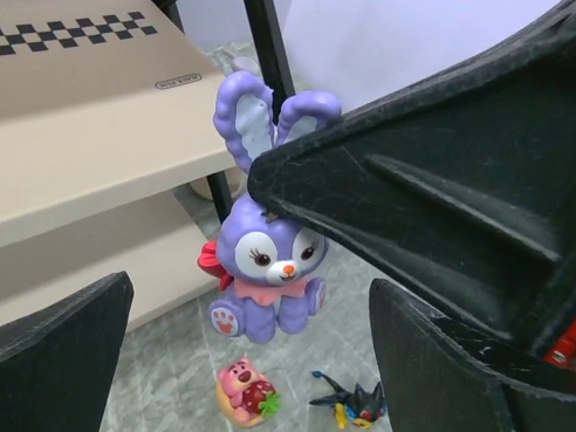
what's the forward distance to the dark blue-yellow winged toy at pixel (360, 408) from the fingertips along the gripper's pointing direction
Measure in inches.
Moving straight along its axis, the tool tip reaches the level of the dark blue-yellow winged toy at pixel (360, 408) after 2.6 in.
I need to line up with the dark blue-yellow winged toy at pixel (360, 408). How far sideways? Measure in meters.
The left/right displacement of the dark blue-yellow winged toy at pixel (360, 408) relative to the tool tip is 0.094 m right.
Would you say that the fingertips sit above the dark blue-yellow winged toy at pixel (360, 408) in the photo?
Yes.
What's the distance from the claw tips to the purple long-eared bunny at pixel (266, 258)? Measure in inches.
The Euclidean distance from the gripper fingertips to the purple long-eared bunny at pixel (266, 258) is 0.7 in.
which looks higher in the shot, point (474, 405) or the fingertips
In the shot, the fingertips appear higher than point (474, 405).
